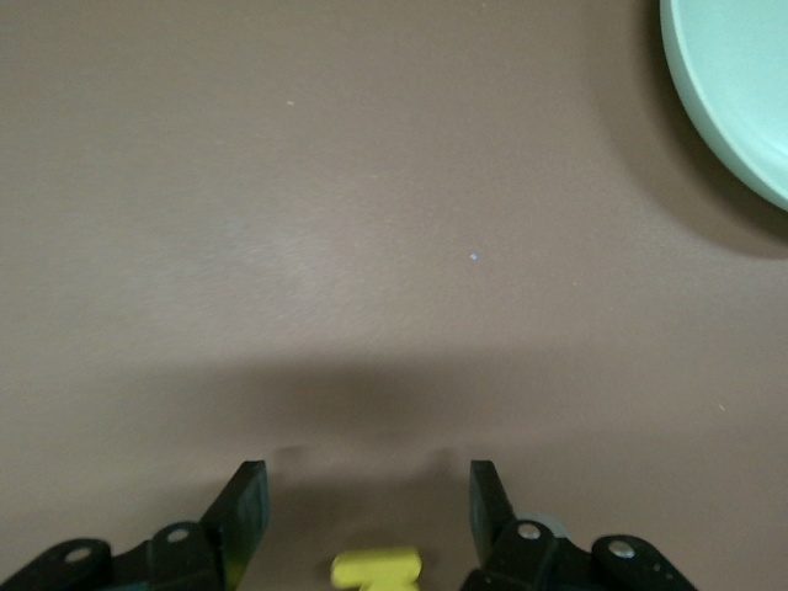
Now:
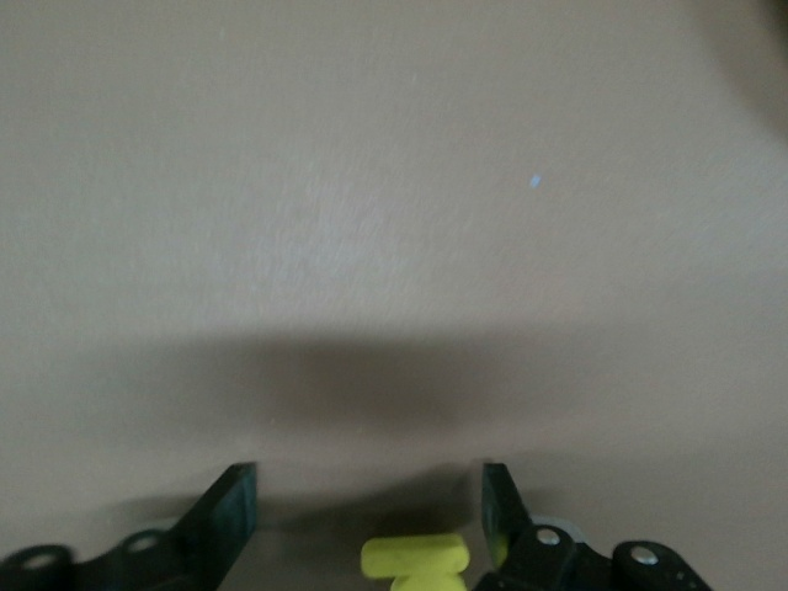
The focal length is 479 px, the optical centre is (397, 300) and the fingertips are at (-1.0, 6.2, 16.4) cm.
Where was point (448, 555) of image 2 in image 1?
[404, 566]
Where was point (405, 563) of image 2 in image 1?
[368, 573]
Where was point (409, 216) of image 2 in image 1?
[374, 276]
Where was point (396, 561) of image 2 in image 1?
[361, 572]
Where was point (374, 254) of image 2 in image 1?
[348, 302]
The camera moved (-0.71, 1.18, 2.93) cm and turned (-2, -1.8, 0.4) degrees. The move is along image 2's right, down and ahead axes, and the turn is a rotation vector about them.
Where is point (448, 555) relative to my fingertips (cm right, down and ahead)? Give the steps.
Same point in image 1: (404, 566)
Lens distortion: small
With the camera's turn undone = (404, 566) rotated by (2, 1.8, -0.4) degrees = (421, 545)
Disparity in x = 421 - 448 = -27 px
Pixels from centre = 421 - 397 = 24 px
Depth = (focal length × move right - pixels from centre × move ahead) / disparity = (479 × (-0.71) - 24 × 2.93) / (-27) = (-340.09 - 70.32) / (-27) = -410.41 / (-27) = 15.2 cm
Right of the camera = (x - centre x) × depth / focal length = (448 - 397) × 15.2 / 479 = 1.6 cm
Down from the camera = (y - centre y) × depth / focal length = (555 - 300) × 15.2 / 479 = 8.1 cm
From the fingertips = (right, down, depth) - fingertips = (1.6, 8.1, 15.2) - (-1.0, 6.2, 16.4) = (2.6, 1.9, -1.2) cm
Between the fingers? no
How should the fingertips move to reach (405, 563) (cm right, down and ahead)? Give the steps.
Same point in image 1: (368, 573)
Lens distortion: small
With the camera's turn undone = (368, 573) rotated by (2, 1.8, -0.4) degrees = (385, 551)
Disparity in x = 385 - 405 = -20 px
Pixels from centre = 385 - 397 = -12 px
Depth = (focal length × move right - pixels from centre × move ahead) / disparity = (479 × (-0.71) - (-12) × 2.93) / (-20) = (-340.09 - (-35.16)) / (-20) = -304.93 / (-20) = 15.2 cm
Right of the camera = (x - centre x) × depth / focal length = (405 - 397) × 15.2 / 479 = 0.3 cm
Down from the camera = (y - centre y) × depth / focal length = (563 - 300) × 15.2 / 479 = 8.3 cm
From the fingertips = (right, down, depth) - fingertips = (0.3, 8.3, 15.2) - (-1.0, 6.2, 16.4) = (1.3, 2.1, -1.2) cm
Between the fingers? no
